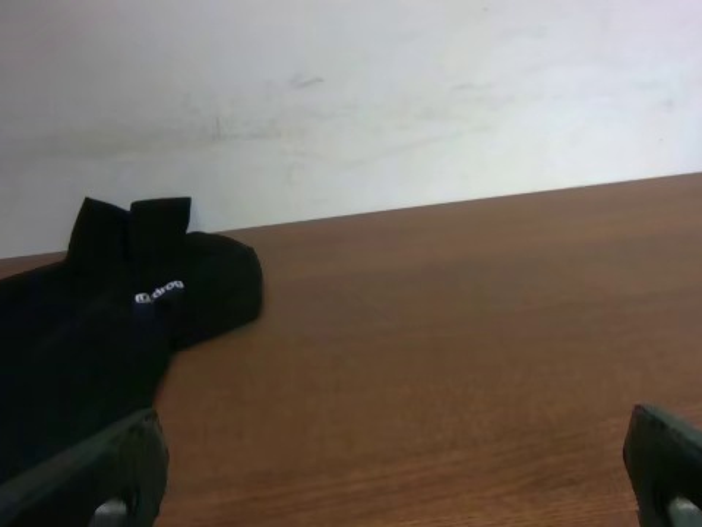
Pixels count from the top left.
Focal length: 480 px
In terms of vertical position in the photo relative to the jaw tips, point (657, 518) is further down.
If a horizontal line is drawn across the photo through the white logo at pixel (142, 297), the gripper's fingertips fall below it.
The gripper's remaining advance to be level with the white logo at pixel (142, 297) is 322 millimeters.
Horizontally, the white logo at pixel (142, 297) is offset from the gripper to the left.
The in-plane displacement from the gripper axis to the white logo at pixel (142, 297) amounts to 246 millimeters to the left and 156 millimeters down.
